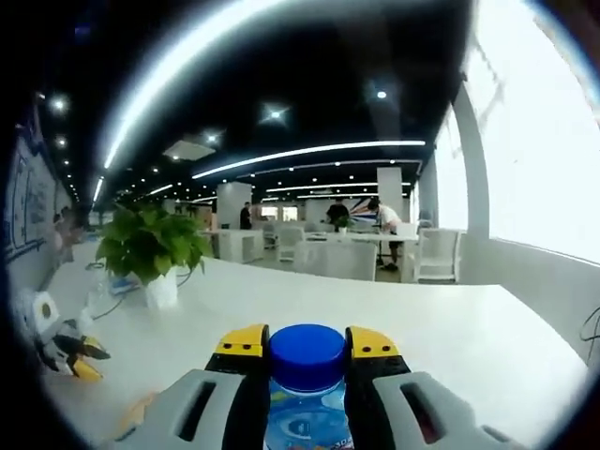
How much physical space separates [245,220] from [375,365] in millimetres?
5182

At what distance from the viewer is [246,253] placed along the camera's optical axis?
416.6 cm

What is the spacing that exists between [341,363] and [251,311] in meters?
0.530

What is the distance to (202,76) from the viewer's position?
1.627 m

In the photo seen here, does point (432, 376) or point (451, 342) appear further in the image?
point (451, 342)

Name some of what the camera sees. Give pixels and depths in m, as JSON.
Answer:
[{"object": "potted plant", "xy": [150, 251], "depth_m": 0.389}, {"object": "blue cap", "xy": [307, 353], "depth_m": 0.074}]

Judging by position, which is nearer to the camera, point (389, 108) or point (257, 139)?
point (389, 108)

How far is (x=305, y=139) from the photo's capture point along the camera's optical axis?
3490mm

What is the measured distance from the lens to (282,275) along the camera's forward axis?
972mm

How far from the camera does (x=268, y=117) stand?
276.7cm

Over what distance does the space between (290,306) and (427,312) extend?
433 millimetres

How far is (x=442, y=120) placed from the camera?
2419mm

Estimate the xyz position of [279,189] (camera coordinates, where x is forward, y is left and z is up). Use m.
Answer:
(5.125, 0.753, 1.100)

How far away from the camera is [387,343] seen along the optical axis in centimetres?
7.6

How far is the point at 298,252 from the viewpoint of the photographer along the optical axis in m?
1.075

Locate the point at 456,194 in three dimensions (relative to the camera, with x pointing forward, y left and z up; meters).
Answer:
(2.231, -2.107, 0.530)

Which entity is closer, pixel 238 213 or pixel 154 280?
pixel 154 280

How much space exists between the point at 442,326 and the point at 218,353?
54.0cm
